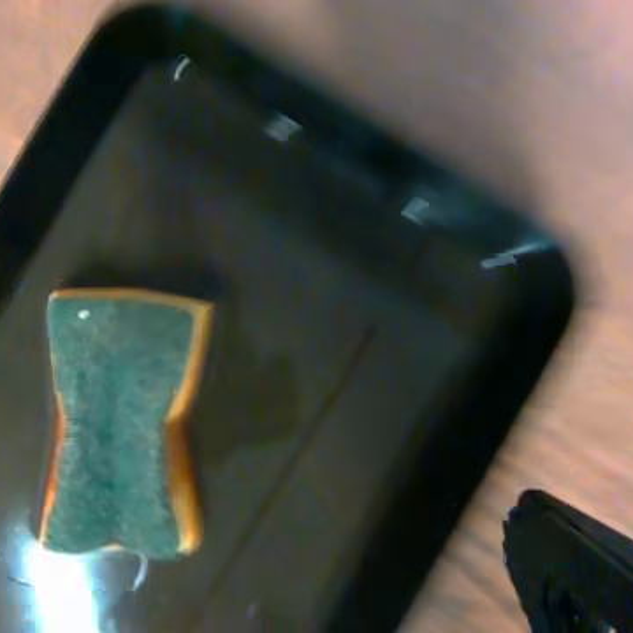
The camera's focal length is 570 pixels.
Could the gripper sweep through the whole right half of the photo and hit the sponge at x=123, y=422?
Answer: No.
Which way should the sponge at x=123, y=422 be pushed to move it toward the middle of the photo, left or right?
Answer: Right.
